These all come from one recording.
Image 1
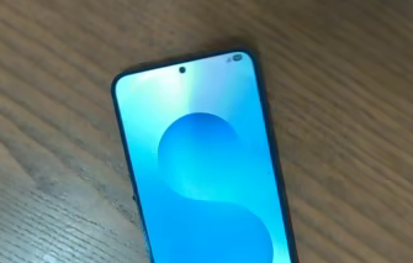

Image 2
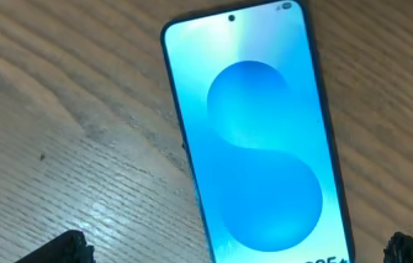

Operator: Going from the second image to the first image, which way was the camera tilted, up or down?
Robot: up
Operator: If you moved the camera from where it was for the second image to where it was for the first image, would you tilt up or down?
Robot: up
